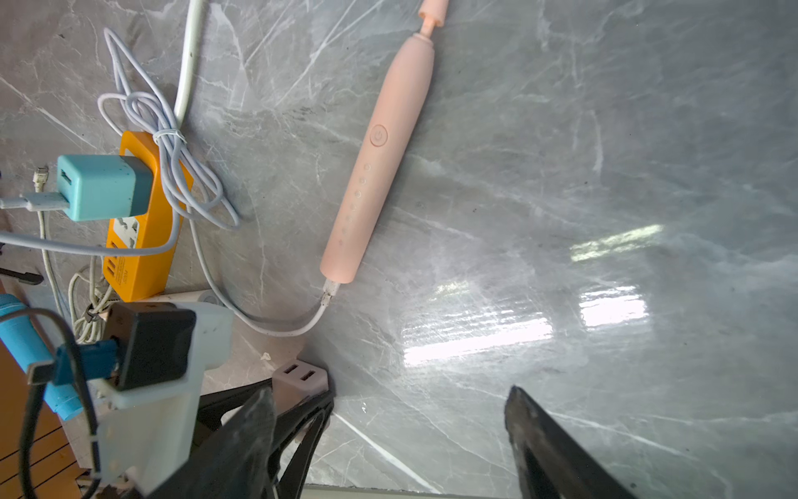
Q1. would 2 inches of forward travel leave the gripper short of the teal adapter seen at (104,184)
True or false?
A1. true

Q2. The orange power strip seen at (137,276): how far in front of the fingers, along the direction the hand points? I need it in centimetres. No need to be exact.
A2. ~16 centimetres

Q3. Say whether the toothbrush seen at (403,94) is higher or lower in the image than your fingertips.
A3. higher

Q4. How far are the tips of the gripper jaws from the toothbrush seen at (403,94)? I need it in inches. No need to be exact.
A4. ~5 inches

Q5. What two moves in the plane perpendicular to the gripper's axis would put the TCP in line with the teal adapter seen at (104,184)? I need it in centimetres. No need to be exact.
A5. 21 centimetres left, then 3 centimetres up

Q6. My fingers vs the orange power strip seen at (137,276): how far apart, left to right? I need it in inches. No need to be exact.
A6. 10 inches left

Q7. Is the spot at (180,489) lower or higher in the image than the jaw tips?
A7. lower

